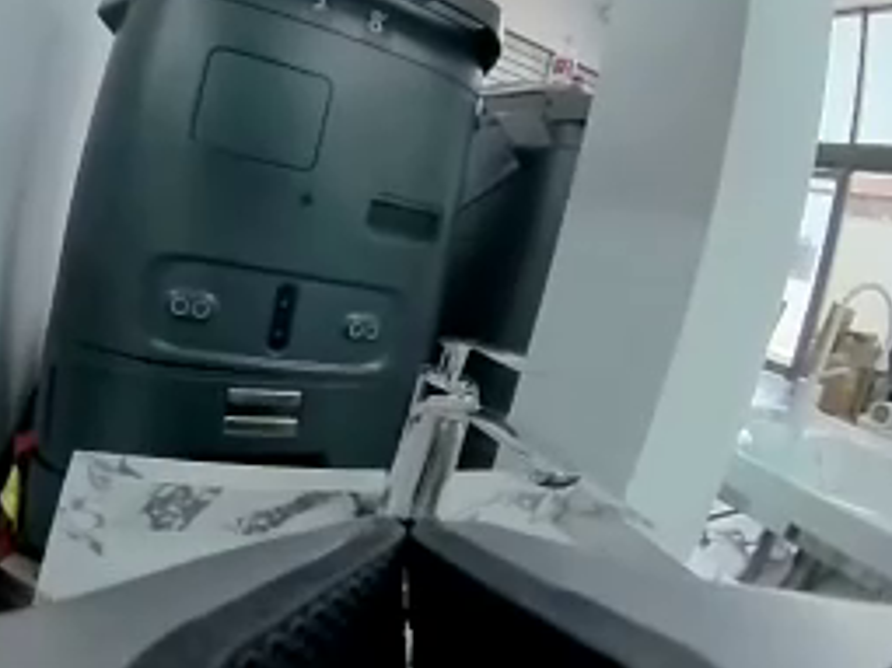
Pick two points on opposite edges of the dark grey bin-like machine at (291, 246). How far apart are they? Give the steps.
Physical size ≈ 51.4 cm
Endpoints: (70, 211), (446, 272)
Apparent size = √((446 − 70)² + (272 − 211)²) = 381 px
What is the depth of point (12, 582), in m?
0.563
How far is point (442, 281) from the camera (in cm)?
78.1
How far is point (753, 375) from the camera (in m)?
0.601
